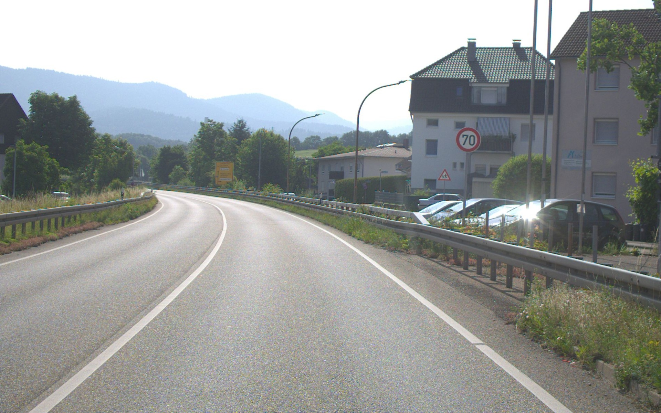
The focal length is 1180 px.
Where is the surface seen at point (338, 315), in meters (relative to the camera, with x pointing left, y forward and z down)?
(-0.12, 14.04, 1.34)

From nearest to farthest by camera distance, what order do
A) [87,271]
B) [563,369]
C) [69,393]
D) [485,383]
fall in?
[69,393], [485,383], [563,369], [87,271]

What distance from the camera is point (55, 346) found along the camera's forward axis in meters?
11.2

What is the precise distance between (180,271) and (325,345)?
32.1 feet

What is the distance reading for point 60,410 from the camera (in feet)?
26.2

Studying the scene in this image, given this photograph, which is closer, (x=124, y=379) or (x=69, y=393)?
(x=69, y=393)

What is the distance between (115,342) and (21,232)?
804 inches

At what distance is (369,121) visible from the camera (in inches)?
2101

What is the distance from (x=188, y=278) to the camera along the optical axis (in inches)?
750

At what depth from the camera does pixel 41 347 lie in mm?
11079

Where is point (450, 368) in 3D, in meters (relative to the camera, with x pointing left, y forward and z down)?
(-1.04, 10.03, 1.40)

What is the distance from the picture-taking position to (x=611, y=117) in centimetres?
5753

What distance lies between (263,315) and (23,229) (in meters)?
18.5

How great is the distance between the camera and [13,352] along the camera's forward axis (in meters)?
10.9

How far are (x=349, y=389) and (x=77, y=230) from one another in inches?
1086

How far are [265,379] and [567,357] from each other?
2902 millimetres

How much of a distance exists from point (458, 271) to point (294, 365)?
12.0 m

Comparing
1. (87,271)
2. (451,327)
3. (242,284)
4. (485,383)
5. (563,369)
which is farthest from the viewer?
(87,271)

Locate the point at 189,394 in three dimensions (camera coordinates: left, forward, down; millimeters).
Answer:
(1017, 8632, 1398)

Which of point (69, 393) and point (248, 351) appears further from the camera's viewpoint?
point (248, 351)

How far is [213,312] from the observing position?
14.3 metres

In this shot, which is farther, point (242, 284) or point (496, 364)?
point (242, 284)

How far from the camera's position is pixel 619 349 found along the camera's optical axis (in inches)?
379
